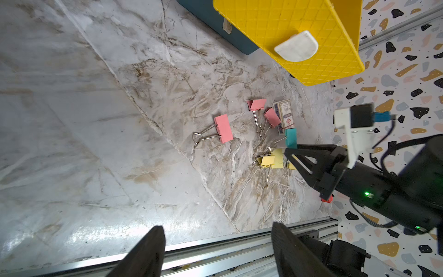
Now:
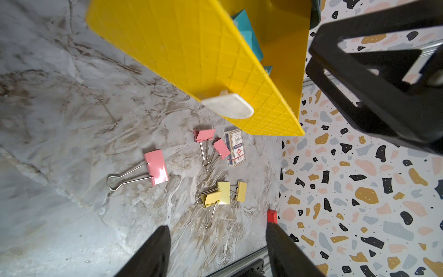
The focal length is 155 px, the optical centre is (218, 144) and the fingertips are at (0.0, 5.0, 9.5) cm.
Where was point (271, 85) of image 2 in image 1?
[335, 17]
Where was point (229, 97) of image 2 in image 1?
[300, 35]
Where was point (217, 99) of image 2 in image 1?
[288, 41]
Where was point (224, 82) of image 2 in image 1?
[295, 25]
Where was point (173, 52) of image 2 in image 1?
[263, 8]
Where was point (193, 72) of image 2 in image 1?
[273, 22]
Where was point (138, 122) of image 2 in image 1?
[207, 94]
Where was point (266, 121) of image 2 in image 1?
[326, 61]
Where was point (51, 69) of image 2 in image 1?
[158, 58]
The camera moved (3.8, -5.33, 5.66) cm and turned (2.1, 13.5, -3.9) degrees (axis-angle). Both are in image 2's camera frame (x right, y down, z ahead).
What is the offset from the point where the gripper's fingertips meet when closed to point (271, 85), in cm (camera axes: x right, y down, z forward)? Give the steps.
Same point in image 1: (335, 17)
Lens distortion: small, but non-square pixels can throw off triangulation
Estimated depth ~ 9.9 cm
Right of the camera ~ 3.4 cm
Down from the camera ~ -3.5 cm
From the fingertips = (right, down, depth) - fingertips = (3.4, -3.5, 9.9) - (0.0, 5.0, 9.5) = (3.4, -8.5, 0.4) cm
Is that point where the fingertips would close? no
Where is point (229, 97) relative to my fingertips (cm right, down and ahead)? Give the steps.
Same point in image 1: (300, 35)
Lens distortion: small, but non-square pixels can throw off triangulation
Estimated depth ~ 10.4 cm
Right of the camera ~ 0.7 cm
Down from the camera ~ -2.9 cm
From the fingertips = (right, down, depth) - fingertips = (0.7, -2.9, 10.4) - (0.0, 5.0, 9.5) = (0.7, -7.9, 0.9) cm
Is that point where the fingertips would close? no
